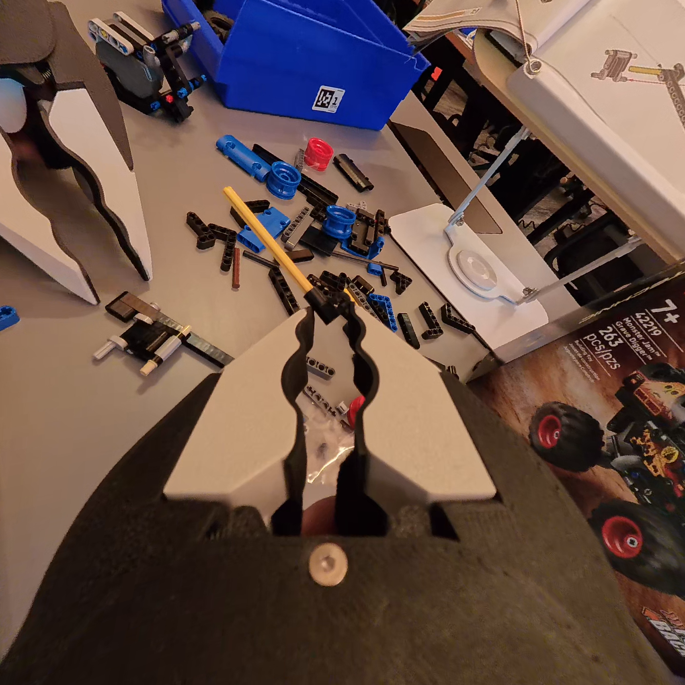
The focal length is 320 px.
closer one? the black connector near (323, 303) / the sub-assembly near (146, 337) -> The black connector sits closer.
